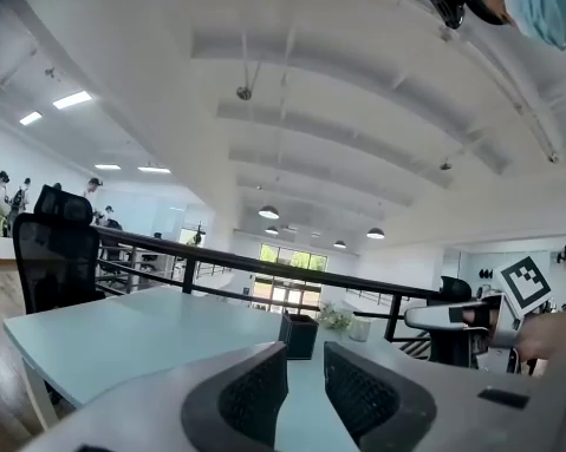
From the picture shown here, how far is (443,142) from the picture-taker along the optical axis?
8.717 feet

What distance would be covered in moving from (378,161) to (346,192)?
168.4 centimetres

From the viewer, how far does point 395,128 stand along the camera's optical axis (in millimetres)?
2999

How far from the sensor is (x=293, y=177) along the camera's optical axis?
5.607m

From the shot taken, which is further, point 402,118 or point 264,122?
point 264,122

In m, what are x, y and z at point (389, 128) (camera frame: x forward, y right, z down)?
(3.071, 2.044, -2.070)

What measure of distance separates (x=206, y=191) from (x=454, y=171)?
637.8 cm

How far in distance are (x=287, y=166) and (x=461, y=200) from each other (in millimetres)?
4986

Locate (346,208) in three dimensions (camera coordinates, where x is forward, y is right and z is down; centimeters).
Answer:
(607.2, 222.9, -67.0)

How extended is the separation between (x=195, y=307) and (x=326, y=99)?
371.2 cm

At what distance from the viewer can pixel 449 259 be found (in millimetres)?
4199

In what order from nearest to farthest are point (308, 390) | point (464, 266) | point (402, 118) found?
1. point (308, 390)
2. point (402, 118)
3. point (464, 266)

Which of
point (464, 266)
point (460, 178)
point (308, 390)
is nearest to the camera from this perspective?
point (308, 390)

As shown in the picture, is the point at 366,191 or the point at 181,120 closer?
the point at 181,120

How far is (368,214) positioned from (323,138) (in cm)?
350.5

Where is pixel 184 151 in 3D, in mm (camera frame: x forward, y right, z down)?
(3279, -1898, -1465)

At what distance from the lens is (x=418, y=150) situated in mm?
3240

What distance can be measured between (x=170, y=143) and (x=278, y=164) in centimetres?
293.3

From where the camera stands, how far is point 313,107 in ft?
10.724

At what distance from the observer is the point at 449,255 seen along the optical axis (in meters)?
4.231

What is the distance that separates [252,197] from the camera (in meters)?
7.046

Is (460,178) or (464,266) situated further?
(464,266)

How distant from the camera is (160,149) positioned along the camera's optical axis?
2.606 metres
